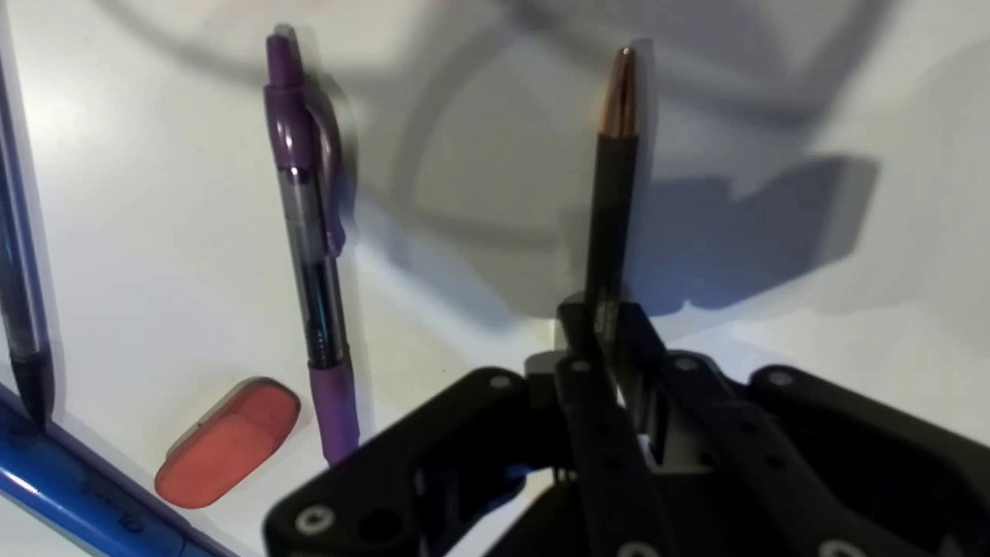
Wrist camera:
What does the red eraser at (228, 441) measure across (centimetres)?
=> 2.4cm
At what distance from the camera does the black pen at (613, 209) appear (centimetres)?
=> 15.4cm
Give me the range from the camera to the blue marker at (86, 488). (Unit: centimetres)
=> 19.3cm
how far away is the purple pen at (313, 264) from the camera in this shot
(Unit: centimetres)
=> 15.9cm
